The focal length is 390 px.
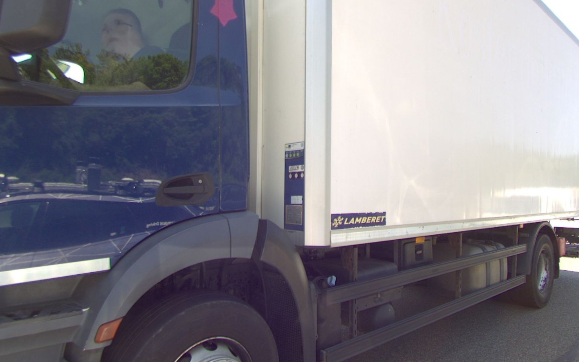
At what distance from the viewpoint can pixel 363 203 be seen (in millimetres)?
2616

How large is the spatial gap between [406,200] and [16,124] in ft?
8.07

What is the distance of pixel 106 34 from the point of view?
1439 mm

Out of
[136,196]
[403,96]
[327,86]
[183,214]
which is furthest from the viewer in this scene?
[403,96]

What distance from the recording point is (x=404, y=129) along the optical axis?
2975mm

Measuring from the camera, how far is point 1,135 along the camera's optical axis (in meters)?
1.46

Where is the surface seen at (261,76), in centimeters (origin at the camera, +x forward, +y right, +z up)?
(220, -15, 56)

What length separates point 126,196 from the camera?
1.70 meters

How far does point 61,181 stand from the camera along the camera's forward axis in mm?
1548

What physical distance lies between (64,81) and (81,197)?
1.59 ft

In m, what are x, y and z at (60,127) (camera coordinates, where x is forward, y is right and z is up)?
(1.58, -0.93, 0.21)

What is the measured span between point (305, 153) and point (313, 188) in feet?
0.83

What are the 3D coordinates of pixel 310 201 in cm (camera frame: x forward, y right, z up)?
(251, 14, -13)

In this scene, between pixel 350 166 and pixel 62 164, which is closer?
pixel 62 164

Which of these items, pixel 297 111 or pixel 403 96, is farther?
pixel 403 96

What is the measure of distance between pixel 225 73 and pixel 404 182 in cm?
160

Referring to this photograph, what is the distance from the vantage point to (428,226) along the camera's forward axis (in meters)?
3.08

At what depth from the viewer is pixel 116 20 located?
1.31 metres

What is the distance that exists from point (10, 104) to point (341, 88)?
1.71m

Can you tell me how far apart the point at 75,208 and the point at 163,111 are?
56 cm

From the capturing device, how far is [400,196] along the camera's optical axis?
292cm

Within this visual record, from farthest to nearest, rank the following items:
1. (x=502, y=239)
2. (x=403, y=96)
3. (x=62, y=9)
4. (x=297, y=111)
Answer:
1. (x=502, y=239)
2. (x=403, y=96)
3. (x=297, y=111)
4. (x=62, y=9)

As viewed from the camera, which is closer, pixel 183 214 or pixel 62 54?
pixel 62 54
